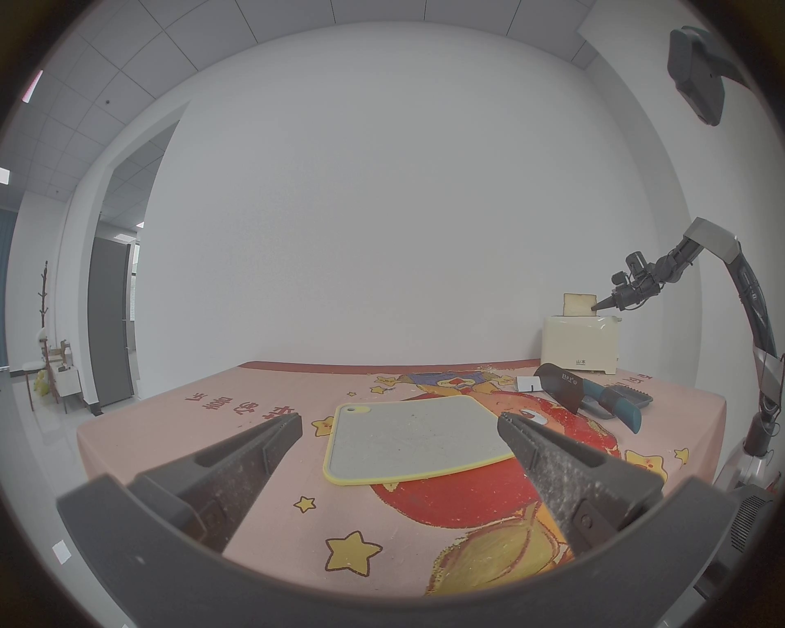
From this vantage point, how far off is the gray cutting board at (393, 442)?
Maybe 25.4 cm.
